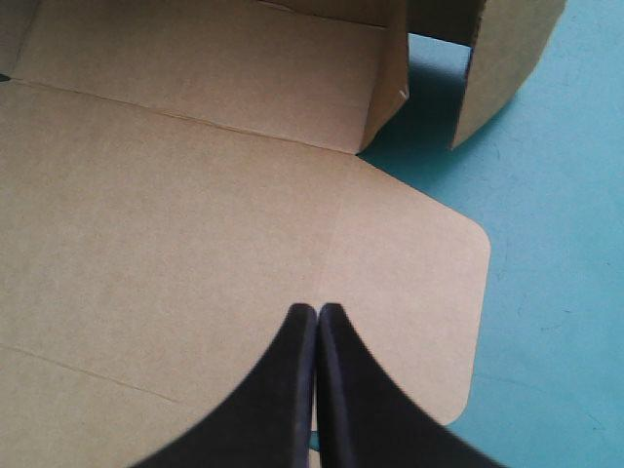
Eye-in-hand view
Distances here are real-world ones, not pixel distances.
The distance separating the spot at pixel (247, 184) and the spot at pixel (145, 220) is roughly 7.2cm.
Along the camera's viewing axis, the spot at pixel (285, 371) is 8.6cm out.
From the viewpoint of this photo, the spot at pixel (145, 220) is 32.5cm away.
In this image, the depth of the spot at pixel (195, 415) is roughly 28.5cm.
